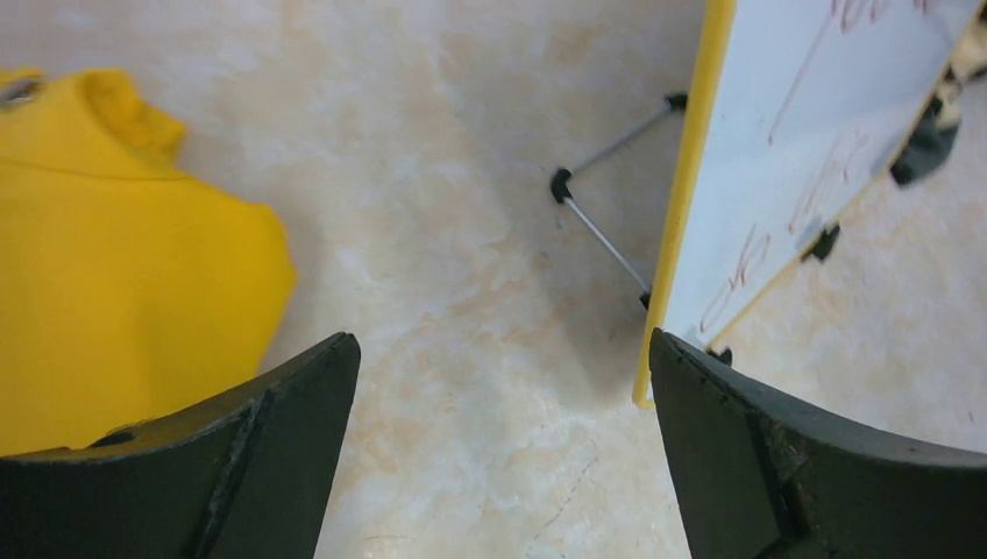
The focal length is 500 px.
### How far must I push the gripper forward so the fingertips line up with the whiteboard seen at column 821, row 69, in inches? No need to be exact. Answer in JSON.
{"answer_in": 4}

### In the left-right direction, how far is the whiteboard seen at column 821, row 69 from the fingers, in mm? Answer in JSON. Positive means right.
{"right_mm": 127}

